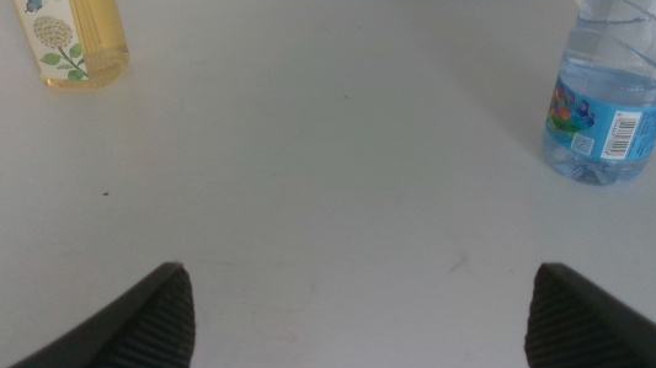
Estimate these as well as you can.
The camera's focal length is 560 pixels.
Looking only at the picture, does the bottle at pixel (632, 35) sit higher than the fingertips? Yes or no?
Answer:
yes
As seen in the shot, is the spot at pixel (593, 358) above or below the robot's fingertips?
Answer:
below
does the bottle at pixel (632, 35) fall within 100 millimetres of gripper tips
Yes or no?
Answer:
no
